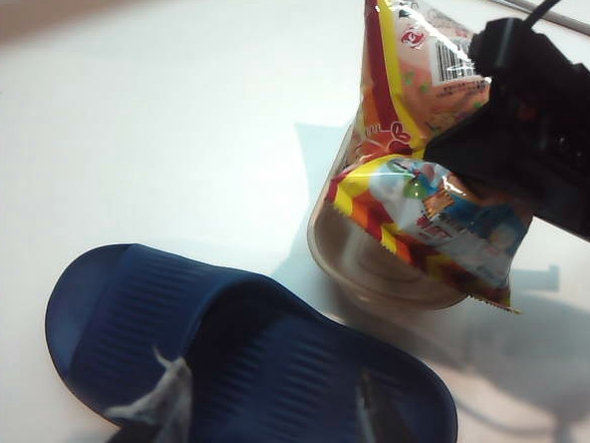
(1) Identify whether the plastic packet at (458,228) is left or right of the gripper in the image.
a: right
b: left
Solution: a
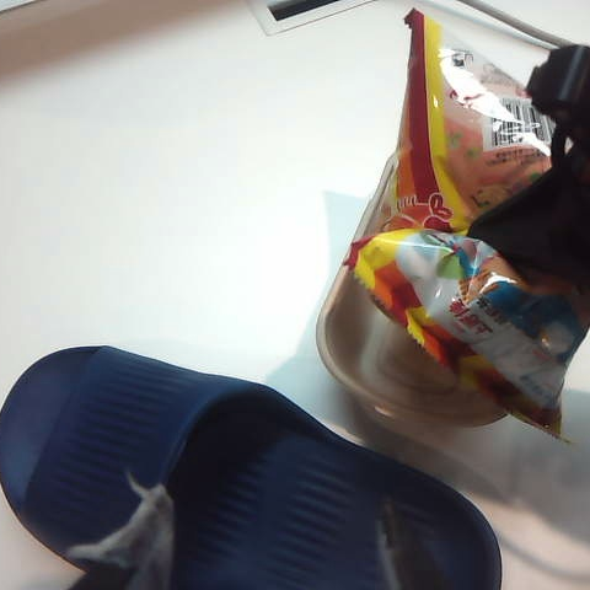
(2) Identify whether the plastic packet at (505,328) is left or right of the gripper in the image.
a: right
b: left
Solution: a
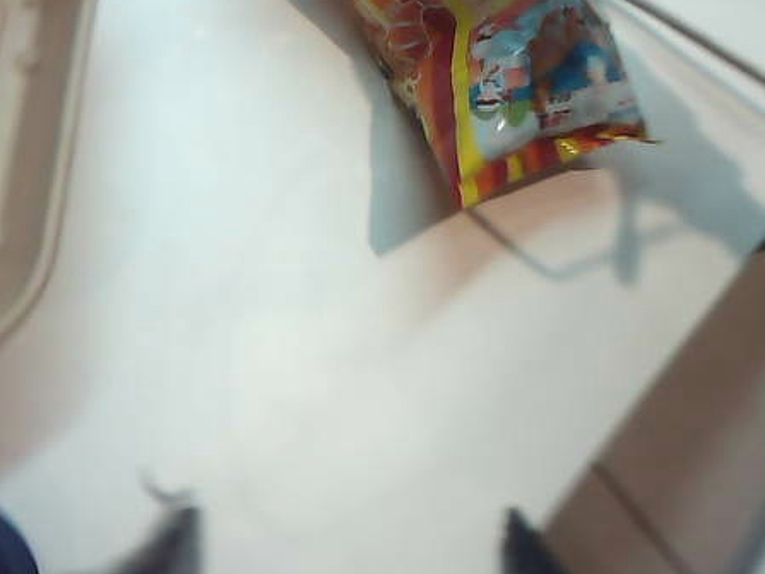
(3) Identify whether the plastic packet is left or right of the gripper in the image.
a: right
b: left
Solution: a
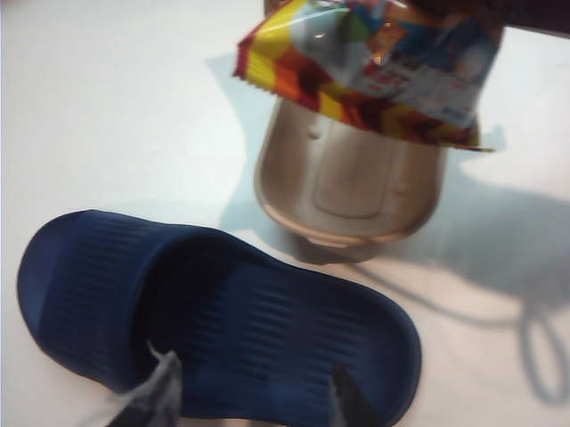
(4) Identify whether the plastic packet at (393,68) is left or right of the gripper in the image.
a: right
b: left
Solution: a
